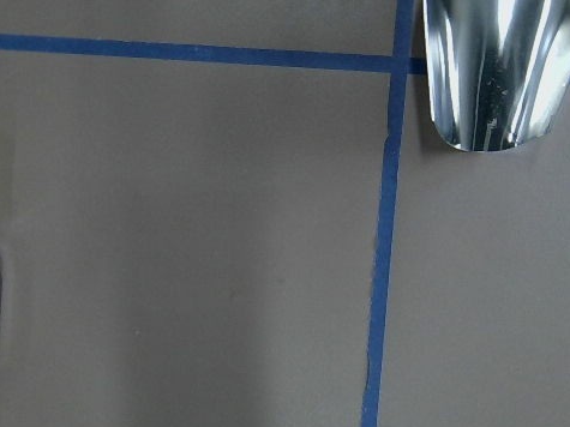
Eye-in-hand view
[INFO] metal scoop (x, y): (501, 37)
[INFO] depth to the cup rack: Not in frame.
